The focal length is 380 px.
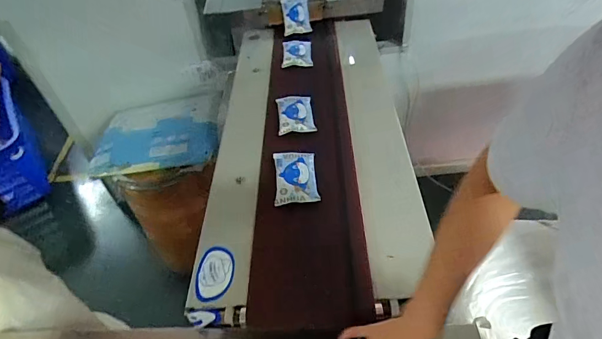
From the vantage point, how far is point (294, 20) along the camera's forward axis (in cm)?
126.6

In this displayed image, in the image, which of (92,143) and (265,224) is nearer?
(265,224)

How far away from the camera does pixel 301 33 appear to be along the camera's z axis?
4.125 feet

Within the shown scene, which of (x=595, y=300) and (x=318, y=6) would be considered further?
(x=318, y=6)

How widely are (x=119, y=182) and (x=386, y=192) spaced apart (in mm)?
1170

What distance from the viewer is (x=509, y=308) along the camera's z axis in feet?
2.700

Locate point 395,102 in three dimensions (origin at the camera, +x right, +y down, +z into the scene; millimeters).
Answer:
(382, -268, 1540)

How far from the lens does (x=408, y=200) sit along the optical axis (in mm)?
1940

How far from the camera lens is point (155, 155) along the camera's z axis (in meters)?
1.222

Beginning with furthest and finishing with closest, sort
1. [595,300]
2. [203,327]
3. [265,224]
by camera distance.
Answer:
[265,224] > [203,327] > [595,300]

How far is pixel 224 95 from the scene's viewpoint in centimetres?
146.7

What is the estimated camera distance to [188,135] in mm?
1251

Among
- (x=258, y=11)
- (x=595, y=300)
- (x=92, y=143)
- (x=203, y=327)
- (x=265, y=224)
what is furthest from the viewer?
(x=92, y=143)

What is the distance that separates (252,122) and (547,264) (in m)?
0.871

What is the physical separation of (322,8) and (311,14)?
4.1 cm

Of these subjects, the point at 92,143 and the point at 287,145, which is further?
the point at 92,143

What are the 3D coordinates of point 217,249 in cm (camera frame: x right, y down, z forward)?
(-14.9, 14.2, 68.1)

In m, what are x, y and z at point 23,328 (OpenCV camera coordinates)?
(-0.518, 0.296, 0.711)

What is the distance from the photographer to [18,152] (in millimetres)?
1804

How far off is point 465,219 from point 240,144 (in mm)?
923

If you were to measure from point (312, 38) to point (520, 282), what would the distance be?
890mm

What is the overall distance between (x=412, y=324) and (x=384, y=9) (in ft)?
3.633

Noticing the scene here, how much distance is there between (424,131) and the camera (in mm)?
1715
